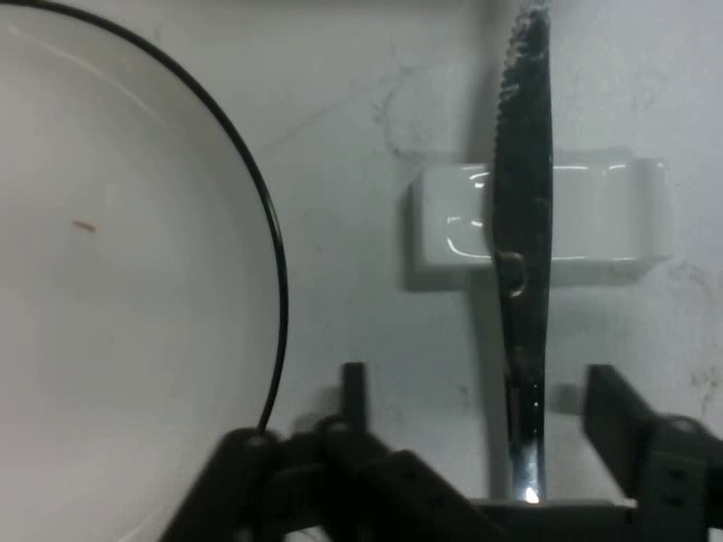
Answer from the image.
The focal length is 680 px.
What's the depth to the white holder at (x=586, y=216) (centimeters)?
19.8 cm

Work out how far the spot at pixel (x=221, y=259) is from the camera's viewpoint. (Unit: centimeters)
21.0 cm

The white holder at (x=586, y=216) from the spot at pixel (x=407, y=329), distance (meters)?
0.062 m

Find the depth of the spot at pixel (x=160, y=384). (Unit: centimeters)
20.6 cm

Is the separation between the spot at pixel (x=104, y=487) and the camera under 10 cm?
No

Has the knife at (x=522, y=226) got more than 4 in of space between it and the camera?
Yes

